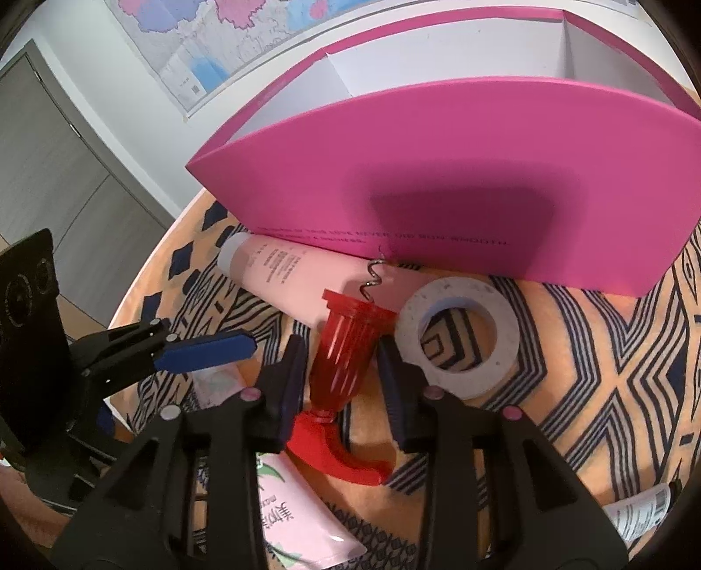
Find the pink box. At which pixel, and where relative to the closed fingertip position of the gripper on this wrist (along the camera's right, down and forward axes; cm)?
[438,176], offset (3.5, -7.2, -4.1)

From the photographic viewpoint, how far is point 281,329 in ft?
0.567

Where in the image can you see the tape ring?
(460,338)

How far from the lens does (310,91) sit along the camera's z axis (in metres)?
0.243

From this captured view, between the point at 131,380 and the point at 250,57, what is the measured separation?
493 mm

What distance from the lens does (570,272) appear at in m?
0.094

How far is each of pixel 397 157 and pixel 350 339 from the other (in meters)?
0.074

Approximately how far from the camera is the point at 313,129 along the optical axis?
0.299 feet

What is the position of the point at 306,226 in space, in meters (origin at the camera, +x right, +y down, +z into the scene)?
(-0.021, -0.030, 0.164)

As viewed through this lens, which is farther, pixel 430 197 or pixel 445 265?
pixel 445 265

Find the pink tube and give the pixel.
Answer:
[285,276]

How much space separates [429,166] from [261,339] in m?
0.150

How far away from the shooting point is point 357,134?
0.283ft

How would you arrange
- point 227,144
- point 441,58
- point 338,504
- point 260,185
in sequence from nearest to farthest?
point 338,504, point 227,144, point 260,185, point 441,58

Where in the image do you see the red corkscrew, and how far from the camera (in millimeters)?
(346, 355), 110 millimeters

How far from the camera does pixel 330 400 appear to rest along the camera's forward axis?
11.0 centimetres

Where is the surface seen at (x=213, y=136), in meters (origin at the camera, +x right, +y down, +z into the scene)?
(-0.098, -0.107, 0.173)

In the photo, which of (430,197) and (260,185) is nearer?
(430,197)

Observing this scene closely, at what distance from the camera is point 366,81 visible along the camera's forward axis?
26.9 centimetres

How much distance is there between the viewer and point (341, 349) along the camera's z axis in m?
0.111

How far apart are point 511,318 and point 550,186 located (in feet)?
0.203
